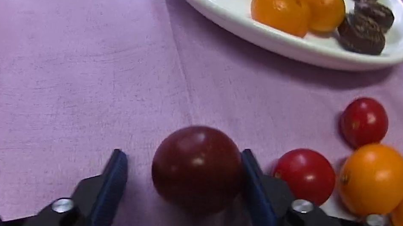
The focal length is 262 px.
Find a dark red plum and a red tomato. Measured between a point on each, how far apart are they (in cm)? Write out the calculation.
Dark red plum: at (197, 170), depth: about 9.1 cm
Red tomato: at (305, 176), depth: about 9.7 cm
Difference in the image plane: about 4.7 cm
Depth difference = 9.7 - 9.1 = 0.6 cm
Total distance = sqrt(difference in the image plane^2 + depth difference^2) = sqrt(4.7^2 + 0.6^2) = 4.7 cm
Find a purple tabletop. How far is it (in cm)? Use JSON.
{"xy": [36, 67], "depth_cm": 16.0}
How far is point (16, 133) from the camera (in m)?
0.128
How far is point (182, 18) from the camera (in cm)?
19.0
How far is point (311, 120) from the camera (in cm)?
14.1
